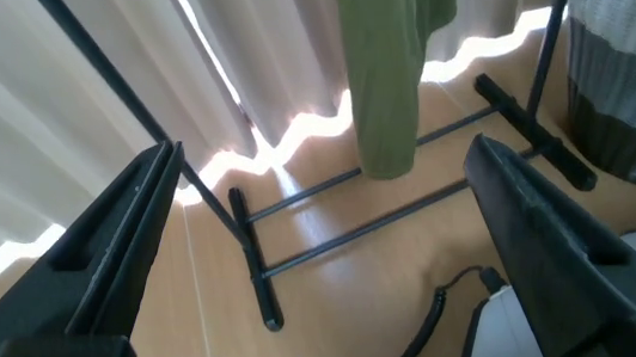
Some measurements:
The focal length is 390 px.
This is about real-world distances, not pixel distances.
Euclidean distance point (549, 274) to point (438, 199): 81.9 cm
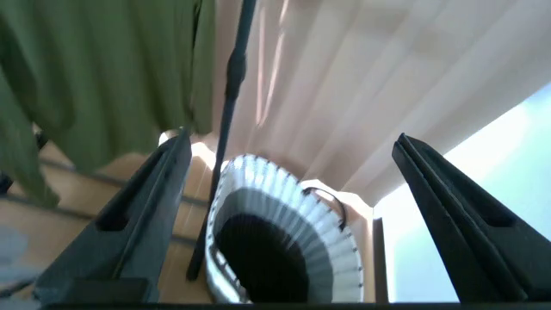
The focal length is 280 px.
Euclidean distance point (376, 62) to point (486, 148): 44.7 cm
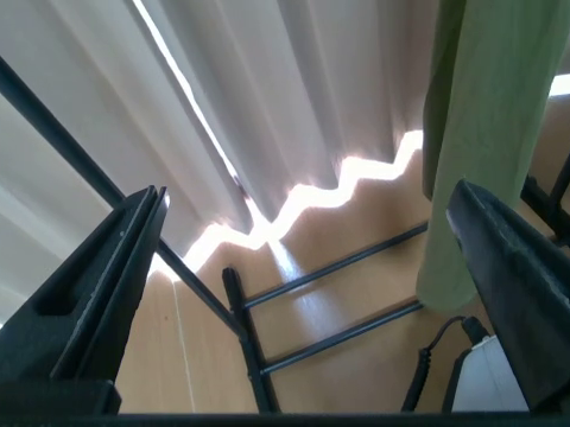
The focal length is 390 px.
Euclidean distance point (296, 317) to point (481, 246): 76.2 cm
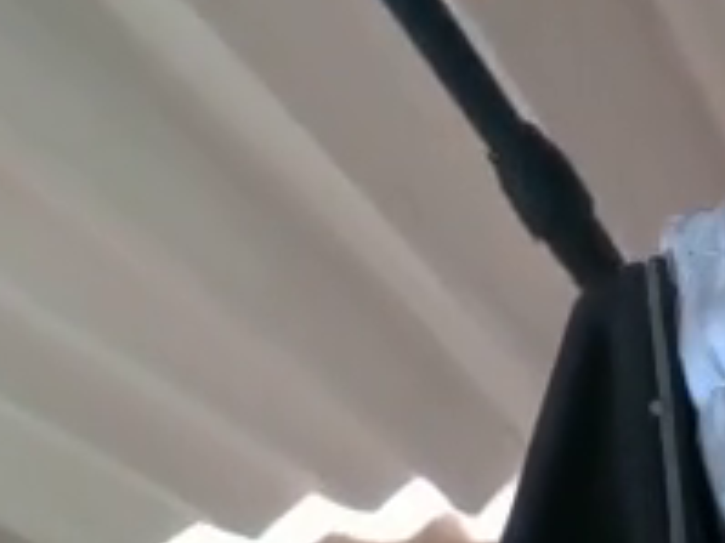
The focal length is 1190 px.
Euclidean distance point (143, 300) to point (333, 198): 24.0 cm
